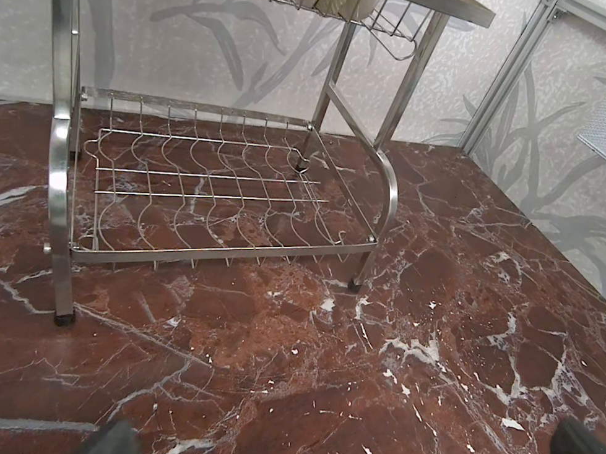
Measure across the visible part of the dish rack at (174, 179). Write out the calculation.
Physical span: about 32.7 cm
Edges: (53, 80), (417, 84)
Span in pixels = sqrt((417 - 53)^2 + (84 - 80)^2) = 364 px
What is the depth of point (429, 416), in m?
0.440
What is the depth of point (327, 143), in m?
0.799
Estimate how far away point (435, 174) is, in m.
0.876
